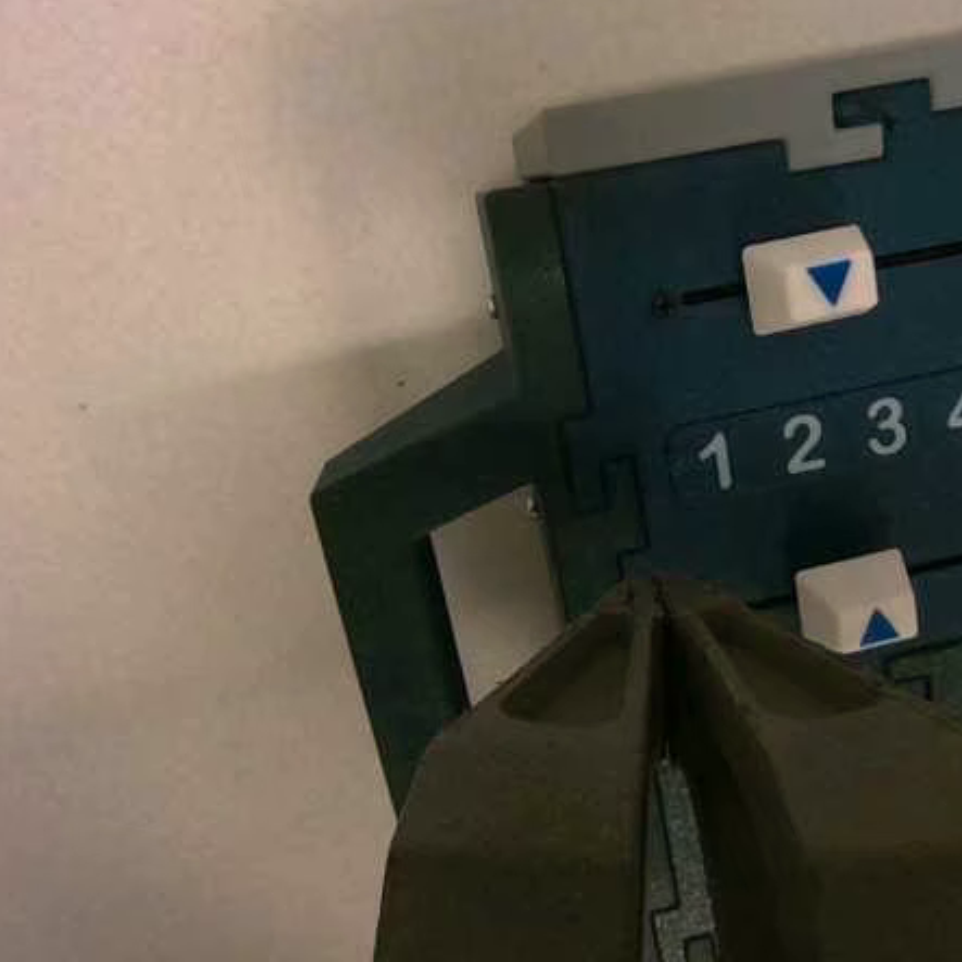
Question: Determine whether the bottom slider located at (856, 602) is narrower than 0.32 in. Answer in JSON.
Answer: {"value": false}

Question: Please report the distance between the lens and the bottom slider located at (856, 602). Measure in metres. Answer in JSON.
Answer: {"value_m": 0.156}

